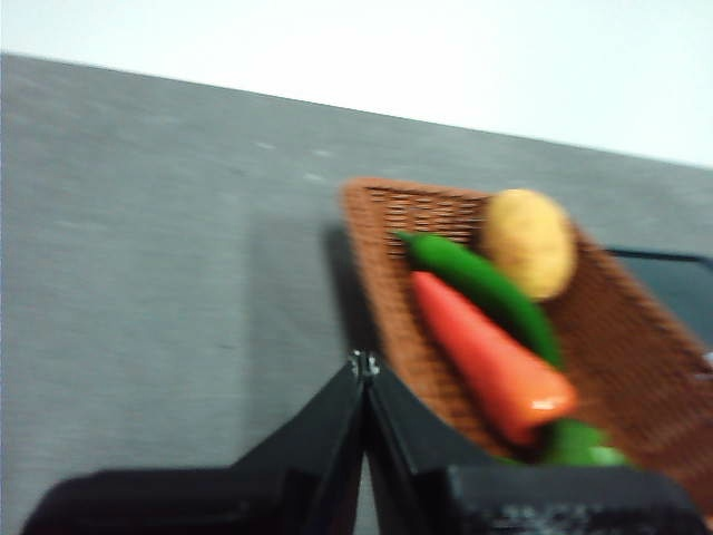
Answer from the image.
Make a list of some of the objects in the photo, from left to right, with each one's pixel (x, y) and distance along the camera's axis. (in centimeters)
green vegetable: [471, 274], 35.5 cm
orange carrot: [518, 390], 25.2 cm
yellow potato: [528, 236], 35.6 cm
green vegetable: [570, 441], 23.4 cm
brown wicker basket: [640, 376], 30.8 cm

